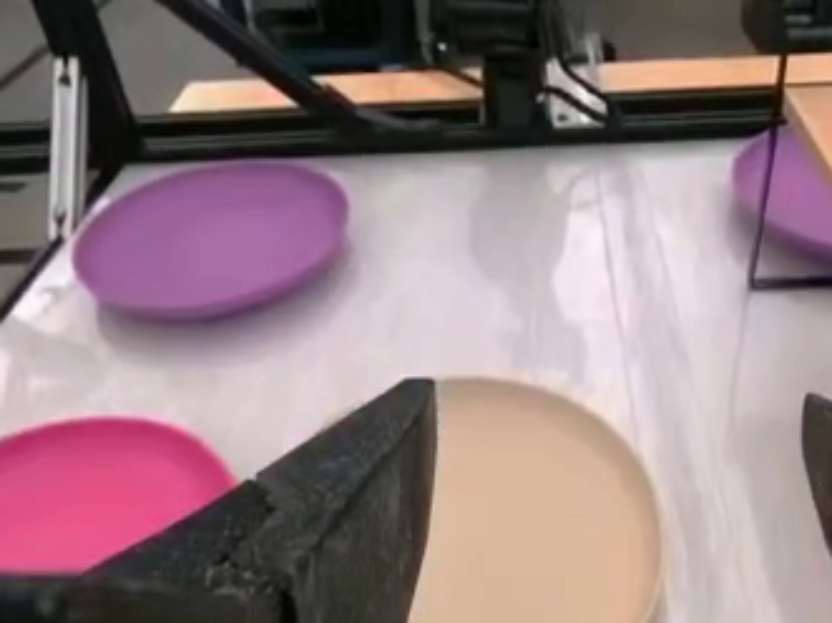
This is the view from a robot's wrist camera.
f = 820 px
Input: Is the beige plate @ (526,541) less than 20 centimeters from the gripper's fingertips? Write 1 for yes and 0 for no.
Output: 0
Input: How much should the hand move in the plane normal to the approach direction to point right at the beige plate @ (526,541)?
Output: 1.1 centimeters to the left, 20.8 centimeters down
